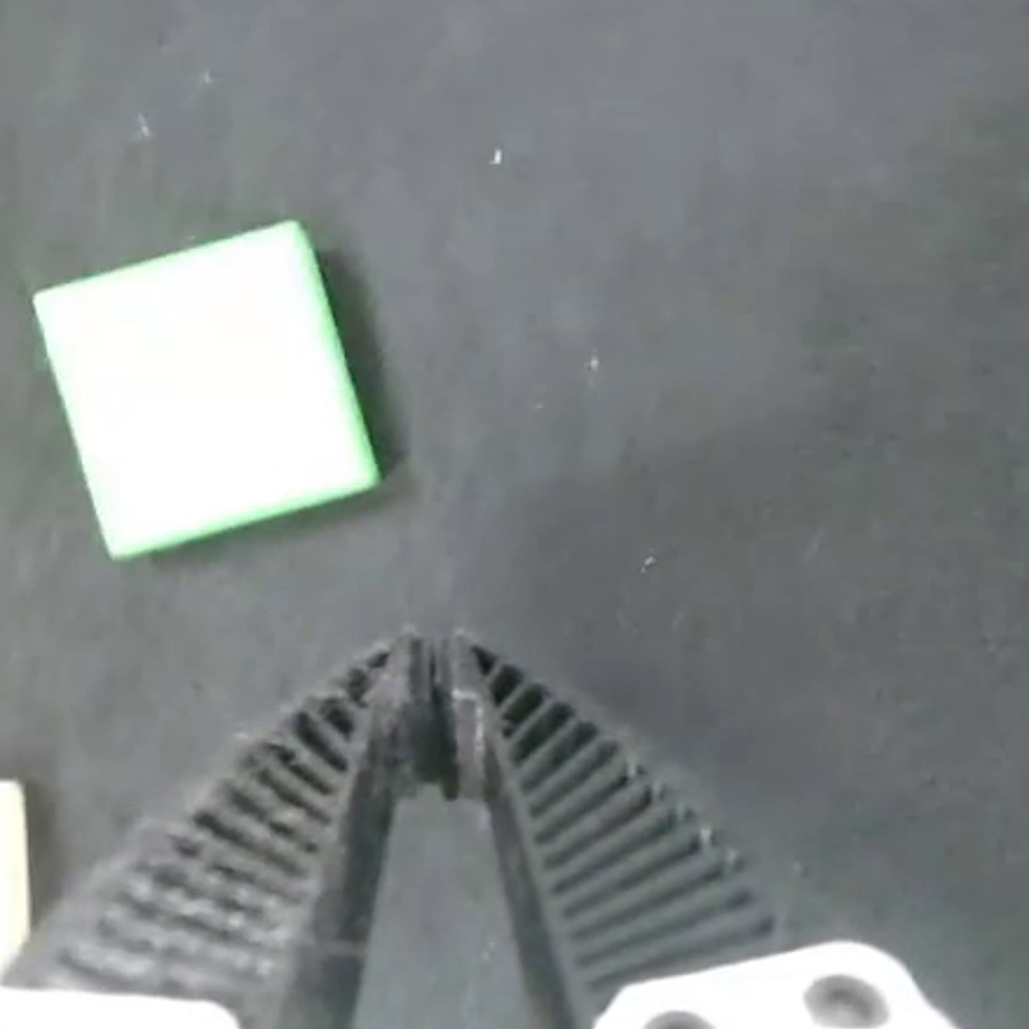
Input: Would a 6cm slot accommodate the green square widthwise?
Output: yes
Input: Range to the green square, in centimetres?
Output: 13.7cm
